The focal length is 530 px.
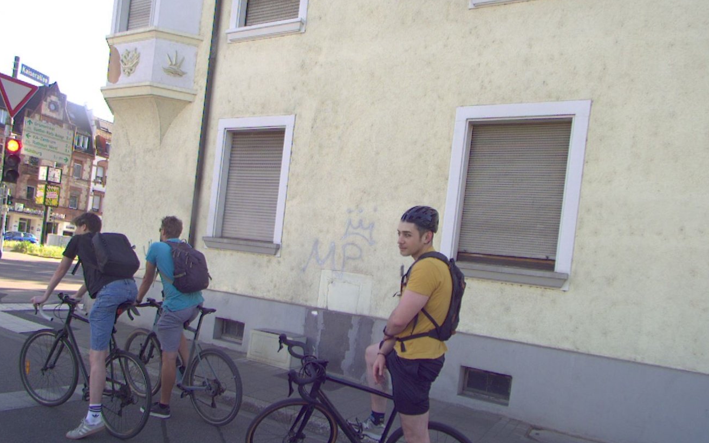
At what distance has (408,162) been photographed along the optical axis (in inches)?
288

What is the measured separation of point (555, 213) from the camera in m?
6.56

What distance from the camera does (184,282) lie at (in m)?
4.79

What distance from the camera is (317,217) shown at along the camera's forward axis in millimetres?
7870

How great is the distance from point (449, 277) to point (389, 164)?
4.34 m

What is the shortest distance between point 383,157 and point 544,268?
8.21 ft

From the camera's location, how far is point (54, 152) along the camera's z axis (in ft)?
34.7

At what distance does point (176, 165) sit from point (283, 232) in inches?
102

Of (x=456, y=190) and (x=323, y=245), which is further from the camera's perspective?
(x=323, y=245)

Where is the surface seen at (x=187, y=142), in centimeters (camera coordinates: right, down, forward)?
(-292, -132, 923)

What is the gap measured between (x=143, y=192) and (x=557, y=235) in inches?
275

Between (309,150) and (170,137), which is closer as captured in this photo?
(309,150)

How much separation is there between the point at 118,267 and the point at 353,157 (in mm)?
4229

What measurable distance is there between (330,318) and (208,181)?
323 centimetres

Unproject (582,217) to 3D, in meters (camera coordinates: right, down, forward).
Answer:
(2.56, -0.03, 6.29)

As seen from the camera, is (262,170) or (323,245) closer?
(323,245)

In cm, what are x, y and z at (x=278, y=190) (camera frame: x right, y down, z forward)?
(-118, -45, 826)

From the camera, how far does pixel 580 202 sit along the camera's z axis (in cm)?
632

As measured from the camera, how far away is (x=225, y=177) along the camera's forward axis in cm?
889

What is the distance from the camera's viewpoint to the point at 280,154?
8476mm

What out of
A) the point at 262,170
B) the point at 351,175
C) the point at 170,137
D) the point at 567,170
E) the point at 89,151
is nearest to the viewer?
the point at 567,170

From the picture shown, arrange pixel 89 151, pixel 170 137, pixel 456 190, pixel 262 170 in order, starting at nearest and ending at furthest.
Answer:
pixel 456 190 < pixel 262 170 < pixel 170 137 < pixel 89 151

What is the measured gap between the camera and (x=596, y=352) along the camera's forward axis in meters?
6.03
